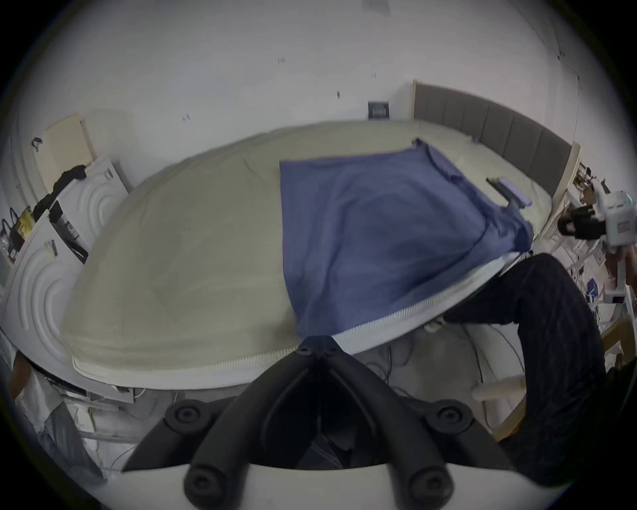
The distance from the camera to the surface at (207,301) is 26.4cm.
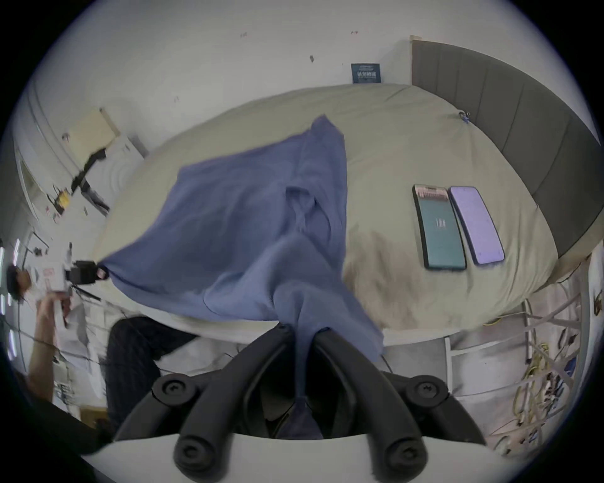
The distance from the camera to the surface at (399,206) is 28.0cm.
